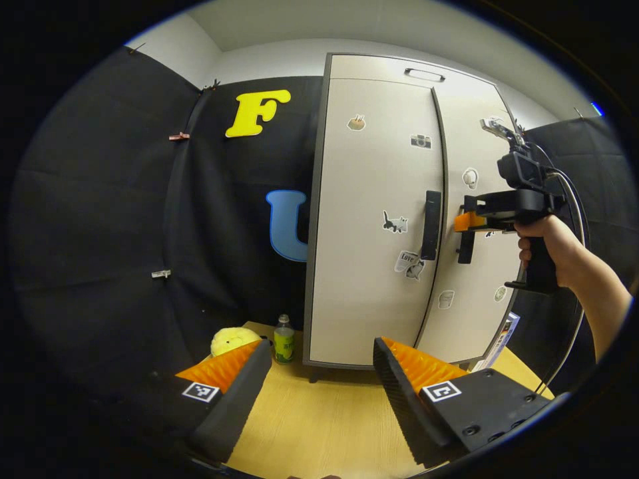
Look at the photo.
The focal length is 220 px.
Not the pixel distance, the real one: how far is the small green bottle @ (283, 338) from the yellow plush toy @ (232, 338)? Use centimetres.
It comes to 16.9 centimetres.
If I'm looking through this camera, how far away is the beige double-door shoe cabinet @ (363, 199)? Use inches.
The depth is 16.2 inches.
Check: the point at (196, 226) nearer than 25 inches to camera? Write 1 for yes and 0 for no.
0
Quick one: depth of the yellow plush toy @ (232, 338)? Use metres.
Looks like 0.575 metres.
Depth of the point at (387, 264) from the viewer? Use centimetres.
About 42.2 centimetres from the camera.
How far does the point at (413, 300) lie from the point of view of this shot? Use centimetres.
I'd estimate 42.5 centimetres.
